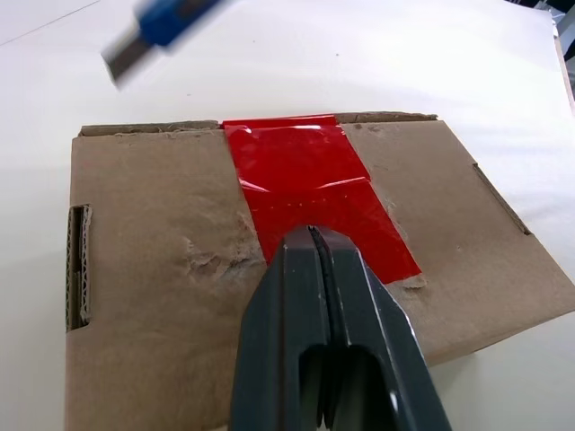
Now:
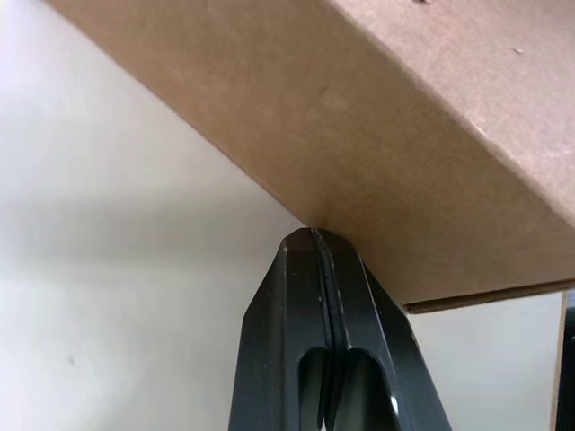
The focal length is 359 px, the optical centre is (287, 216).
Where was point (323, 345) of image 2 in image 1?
on the gripper
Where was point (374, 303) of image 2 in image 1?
on the gripper
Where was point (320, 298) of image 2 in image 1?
on the gripper
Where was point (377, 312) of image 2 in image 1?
on the gripper
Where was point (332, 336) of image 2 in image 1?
on the gripper
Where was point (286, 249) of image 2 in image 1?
on the gripper
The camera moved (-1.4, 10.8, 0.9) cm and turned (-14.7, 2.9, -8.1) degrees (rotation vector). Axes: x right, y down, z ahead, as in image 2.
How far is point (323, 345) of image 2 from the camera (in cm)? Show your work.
Match in image 1: it moves with the camera, so can't triangulate
Depth ≈ 5.7 cm
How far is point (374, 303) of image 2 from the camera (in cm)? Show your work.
Match in image 1: it moves with the camera, so can't triangulate
Depth ≈ 6.4 cm
